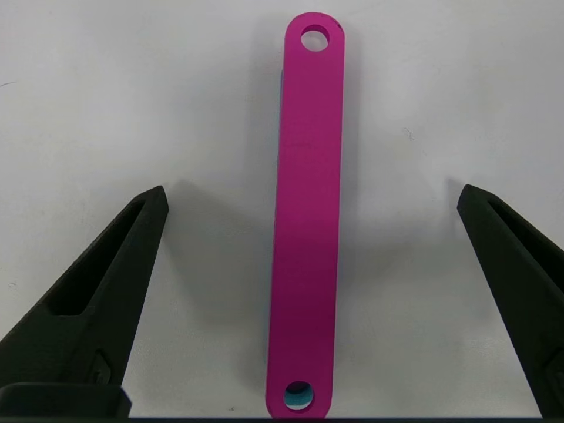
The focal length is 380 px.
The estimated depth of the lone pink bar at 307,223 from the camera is 120 mm.
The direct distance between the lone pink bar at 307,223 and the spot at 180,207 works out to 45 mm.
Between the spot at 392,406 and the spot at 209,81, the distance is 131 mm.
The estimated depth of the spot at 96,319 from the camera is 78 mm.
